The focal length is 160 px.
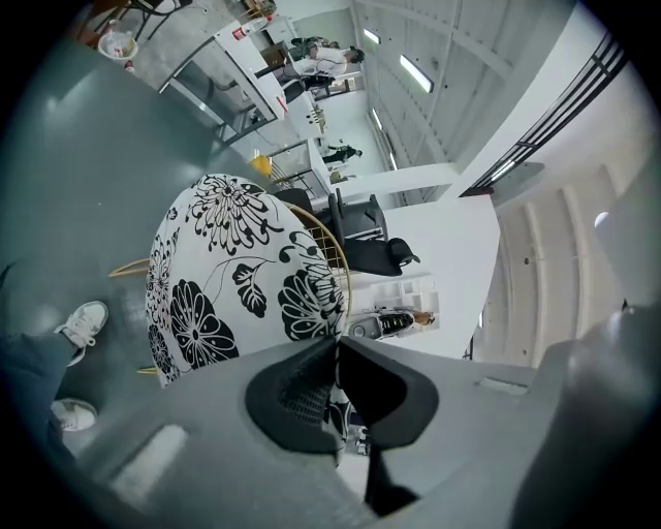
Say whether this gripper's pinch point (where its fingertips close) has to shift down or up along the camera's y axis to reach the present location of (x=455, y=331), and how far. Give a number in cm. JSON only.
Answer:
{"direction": "down", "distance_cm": 121.5}

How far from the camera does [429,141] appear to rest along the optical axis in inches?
83.36

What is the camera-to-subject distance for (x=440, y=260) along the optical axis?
2.412 meters

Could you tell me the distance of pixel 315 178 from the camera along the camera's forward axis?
1553 mm

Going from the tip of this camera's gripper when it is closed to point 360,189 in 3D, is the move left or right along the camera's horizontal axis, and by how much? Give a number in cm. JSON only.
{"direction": "right", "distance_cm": 36.0}

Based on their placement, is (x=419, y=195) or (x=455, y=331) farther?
(x=419, y=195)

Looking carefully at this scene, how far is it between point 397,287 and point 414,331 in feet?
2.505

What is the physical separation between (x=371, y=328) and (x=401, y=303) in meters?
0.857

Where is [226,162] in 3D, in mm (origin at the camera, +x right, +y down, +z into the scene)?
(-718, -670, 835)

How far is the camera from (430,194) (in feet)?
8.975

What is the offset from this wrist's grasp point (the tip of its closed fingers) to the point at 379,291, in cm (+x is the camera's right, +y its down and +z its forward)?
(77.8, 45.9, 241.5)

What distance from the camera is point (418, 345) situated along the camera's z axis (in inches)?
93.21

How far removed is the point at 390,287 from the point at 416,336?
1013 mm

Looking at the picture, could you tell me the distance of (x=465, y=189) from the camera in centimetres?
205.4

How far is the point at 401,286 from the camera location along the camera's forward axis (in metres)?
2.410

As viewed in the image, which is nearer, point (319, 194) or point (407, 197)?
point (319, 194)

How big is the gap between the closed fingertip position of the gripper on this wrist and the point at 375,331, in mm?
2000

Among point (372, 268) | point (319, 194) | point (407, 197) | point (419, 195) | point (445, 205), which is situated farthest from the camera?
point (407, 197)

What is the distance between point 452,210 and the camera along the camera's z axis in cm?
242.7

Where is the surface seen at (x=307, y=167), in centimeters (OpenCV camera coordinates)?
(-25.1, -92.9, 140.4)

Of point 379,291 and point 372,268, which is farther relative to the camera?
point 379,291

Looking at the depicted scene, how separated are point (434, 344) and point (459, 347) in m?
0.582

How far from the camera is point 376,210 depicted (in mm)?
1479

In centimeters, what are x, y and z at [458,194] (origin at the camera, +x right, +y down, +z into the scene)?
(226.3, -120.3, 224.3)

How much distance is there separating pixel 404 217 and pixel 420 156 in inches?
67.00

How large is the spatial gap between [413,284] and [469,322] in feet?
4.655

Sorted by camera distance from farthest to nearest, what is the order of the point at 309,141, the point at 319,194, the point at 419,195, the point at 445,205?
the point at 419,195, the point at 445,205, the point at 319,194, the point at 309,141
